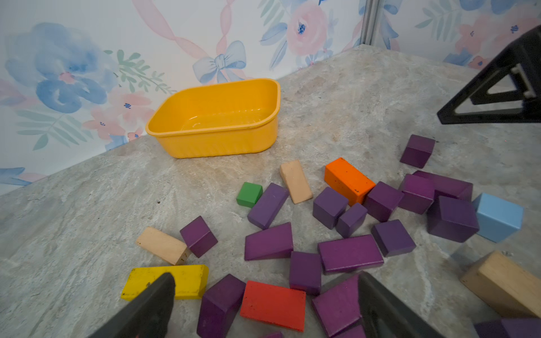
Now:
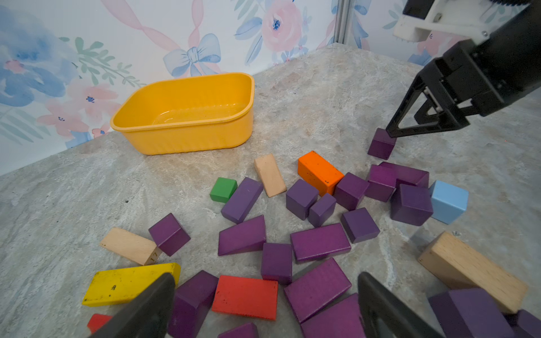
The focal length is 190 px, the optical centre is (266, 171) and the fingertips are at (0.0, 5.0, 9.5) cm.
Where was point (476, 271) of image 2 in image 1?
[534, 298]
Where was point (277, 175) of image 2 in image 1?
[303, 181]
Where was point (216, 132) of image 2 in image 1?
[242, 137]
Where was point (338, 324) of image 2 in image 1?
out of view
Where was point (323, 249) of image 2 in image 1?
[353, 261]
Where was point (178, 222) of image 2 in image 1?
[207, 225]
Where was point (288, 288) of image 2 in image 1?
[316, 299]
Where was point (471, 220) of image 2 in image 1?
[526, 239]
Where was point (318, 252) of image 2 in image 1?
[348, 264]
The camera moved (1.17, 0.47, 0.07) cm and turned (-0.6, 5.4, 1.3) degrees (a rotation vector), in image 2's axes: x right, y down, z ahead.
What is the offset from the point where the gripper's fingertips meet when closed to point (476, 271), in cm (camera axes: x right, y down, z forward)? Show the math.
In image 1: (534, 298)
Lens distortion: small
With the camera's turn undone = (534, 298) rotated by (0.6, -5.4, -1.3) degrees = (488, 276)
Shift in x = 488 - 476 = 12 px
Pixels from centre = 488 - 266 = 222 px
Depth = (focal length * move right - pixels from centre * move ahead) / shift = (190 * 1.17 - 222 * 0.07) / 12 = (222.3 - 15.54) / 12 = 206.76 / 12 = 17.2 cm
Right of the camera: about 19.1 cm
Down from the camera: about 8.5 cm
From the fingertips = (right, down, depth) - fingertips = (19.1, 8.5, 17.2) - (0.0, 5.0, 9.5) = (19.1, 3.5, 7.7) cm
Between the fingers? no
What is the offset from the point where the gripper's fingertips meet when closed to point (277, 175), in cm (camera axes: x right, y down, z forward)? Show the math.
In image 1: (303, 181)
Lens distortion: small
With the camera's turn undone = (303, 181) rotated by (0.6, -5.4, -1.3) degrees = (285, 178)
Shift in x = 285 - 277 = 8 px, too small to triangulate
Depth: about 27.3 cm
Right of the camera = (x - centre x) * depth / focal length = (277 - 266) * 27.3 / 190 = 1.6 cm
Down from the camera = (y - centre y) * depth / focal length = (175 - 171) * 27.3 / 190 = 0.6 cm
From the fingertips = (right, down, depth) - fingertips = (1.6, 0.6, 27.3) - (0.0, 5.0, 9.5) = (1.6, -4.4, 17.8) cm
Between the fingers? no
